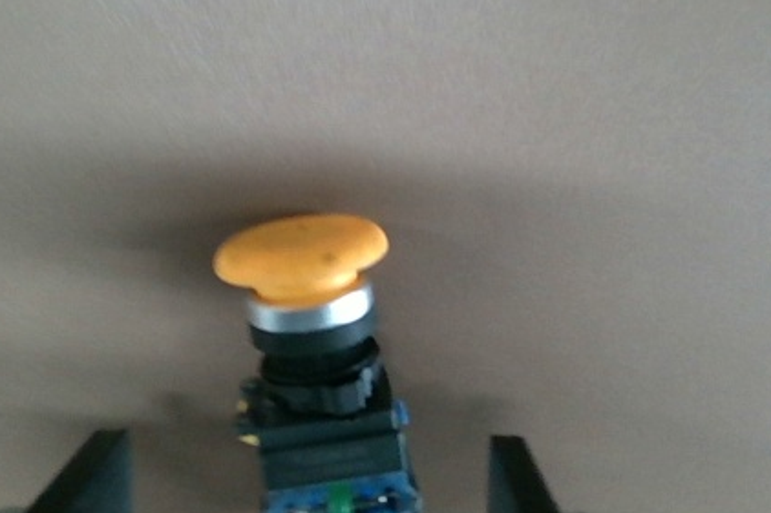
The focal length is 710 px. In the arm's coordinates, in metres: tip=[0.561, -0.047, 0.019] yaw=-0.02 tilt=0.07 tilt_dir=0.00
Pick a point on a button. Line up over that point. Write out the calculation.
Button: pixel (313, 395)
Spot straight below the gripper: (314, 460)
Error right in the image ≈ 0.000 m
Error up in the image ≈ 0.017 m
Image right, in the arm's axes = (cos(yaw), sin(yaw)) = (cos(-0.02), sin(-0.02)) = (1.000, -0.020)
Image up, in the arm's axes = (-sin(yaw), cos(yaw)) = (0.020, 1.000)
Move = error right × image right + error up × image up = 0.000 × (1.000, -0.020) + 0.017 × (0.020, 1.000) = (0.000, 0.017) m
Goal = tip + move = (0.561, -0.047) + (0.000, 0.017) = (0.561, -0.030) m
Length of the move = √(0.000² + 0.017²) = 0.017 m
Already lined up (within 0.02 m)? 0.017 < 0.02, so yes
